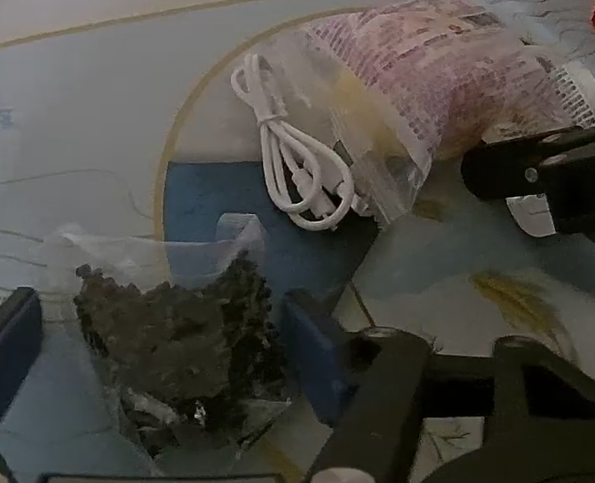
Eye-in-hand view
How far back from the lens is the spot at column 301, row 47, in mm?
218mm
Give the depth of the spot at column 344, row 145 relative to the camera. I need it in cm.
20cm
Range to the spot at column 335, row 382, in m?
0.10m
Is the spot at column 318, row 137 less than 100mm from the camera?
no
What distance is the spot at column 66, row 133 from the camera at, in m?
0.20m
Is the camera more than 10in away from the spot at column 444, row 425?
no
